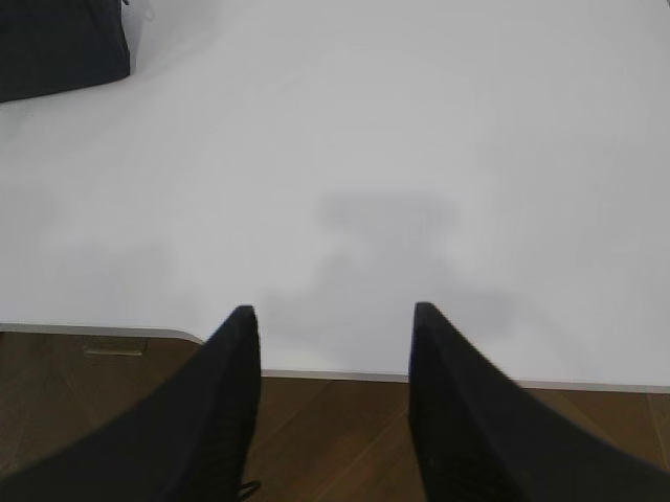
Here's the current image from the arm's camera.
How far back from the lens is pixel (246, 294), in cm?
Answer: ~37 cm
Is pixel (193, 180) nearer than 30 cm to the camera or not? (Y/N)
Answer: N
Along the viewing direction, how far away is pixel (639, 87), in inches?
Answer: ~19 in
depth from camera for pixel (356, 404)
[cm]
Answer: ~119 cm
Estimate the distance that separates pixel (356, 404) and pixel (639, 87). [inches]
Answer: ~36 in
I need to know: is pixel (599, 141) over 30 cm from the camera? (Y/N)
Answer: Y
